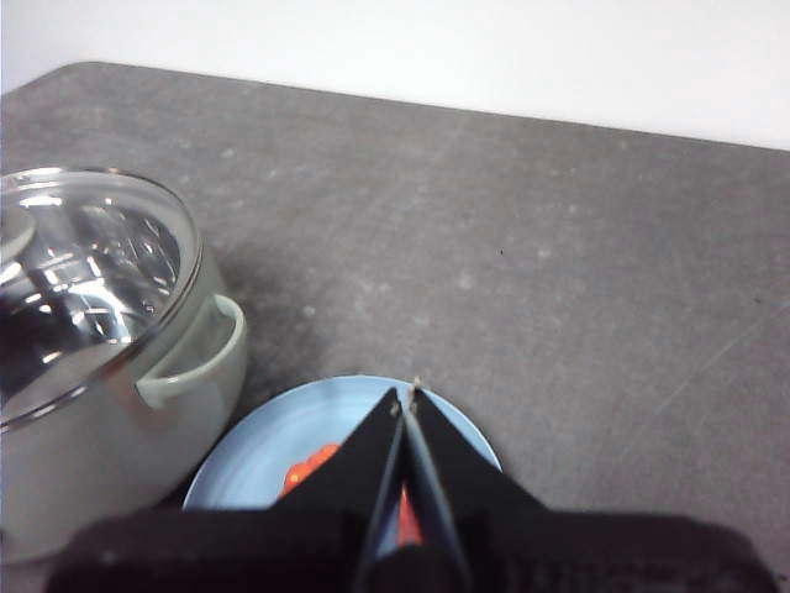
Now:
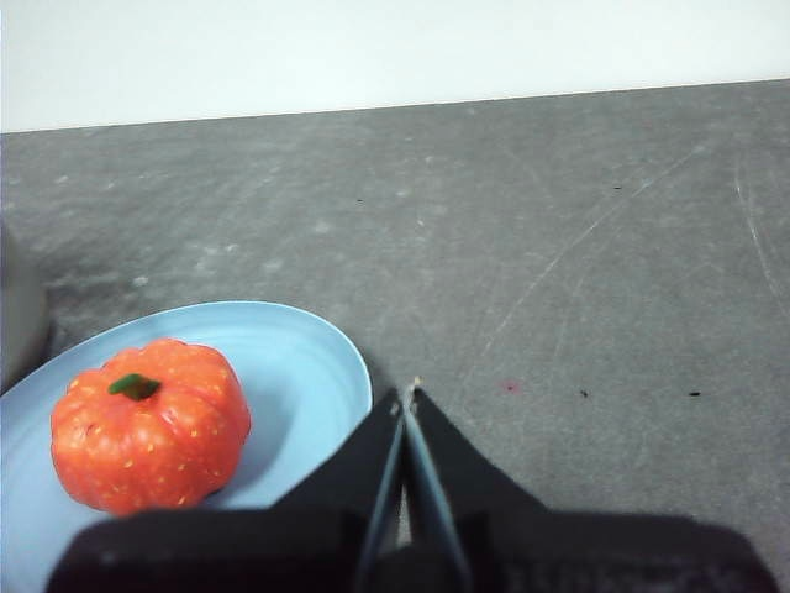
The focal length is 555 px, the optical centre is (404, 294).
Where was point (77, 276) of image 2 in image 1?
[254, 290]
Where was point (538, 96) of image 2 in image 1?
[696, 137]
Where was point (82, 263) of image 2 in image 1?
[257, 275]
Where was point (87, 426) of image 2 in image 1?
hidden
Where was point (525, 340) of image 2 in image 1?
[643, 476]
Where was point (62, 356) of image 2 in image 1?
[263, 406]
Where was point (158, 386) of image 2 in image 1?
hidden
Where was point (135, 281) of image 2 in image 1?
[304, 310]
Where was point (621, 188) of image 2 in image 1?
[761, 301]
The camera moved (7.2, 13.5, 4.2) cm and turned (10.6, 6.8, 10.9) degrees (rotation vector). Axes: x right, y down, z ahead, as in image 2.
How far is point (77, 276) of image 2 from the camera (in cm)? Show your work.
Match in image 1: (254, 290)
Lens distortion: small
With the camera's turn undone = (254, 290) rotated by (-10.6, -6.8, -10.9) degrees = (189, 432)
Shift in y = 432 − 276 = 156 px
Pixels from centre = 432 − 294 = 138 px
Depth = (focal length × move down − pixels from centre × move ahead) ÷ shift = (555 × 13.5 − 138 × 4.2) ÷ 156 = (7492.5 − 579.6) ÷ 156 = 6912.9 ÷ 156 = 44.3 cm
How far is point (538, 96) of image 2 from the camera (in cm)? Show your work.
Match in image 1: (696, 137)
Lens distortion: small
With the camera's turn undone = (696, 137) rotated by (-10.6, -6.8, -10.9) degrees = (585, 207)
Shift in y = 207 − 96 = 111 px
Pixels from centre = 207 − 294 = -87 px
Depth = (focal length × move down − pixels from centre × move ahead) ÷ shift = (555 × 13.5 − (-87) × 4.2) ÷ 111 = (7492.5 − (-365.4)) ÷ 111 = 7857.9 ÷ 111 = 70.8 cm
